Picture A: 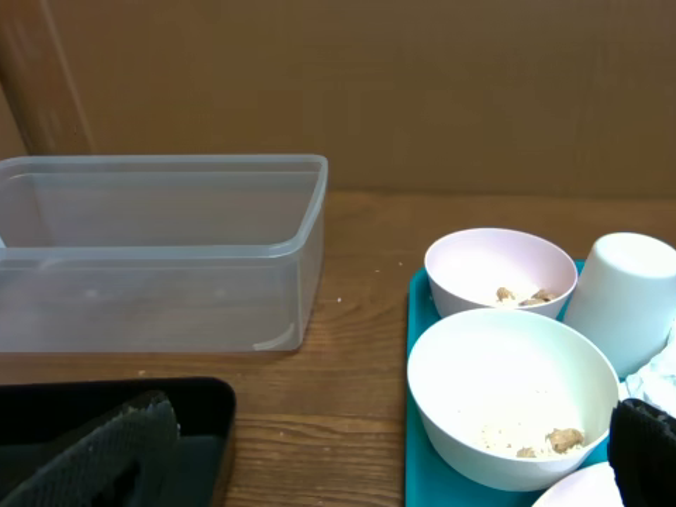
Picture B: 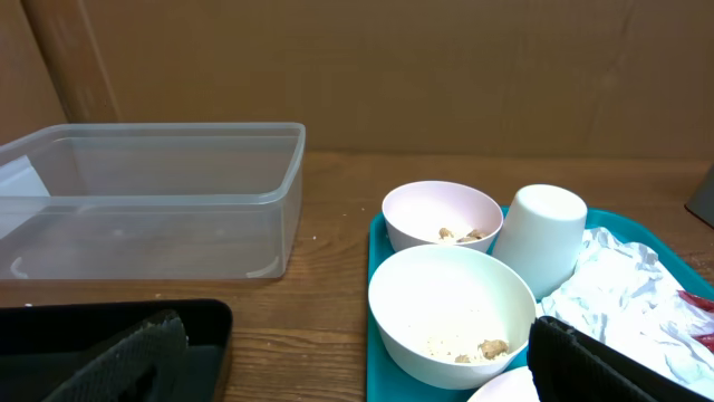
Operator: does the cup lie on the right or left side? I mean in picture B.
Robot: right
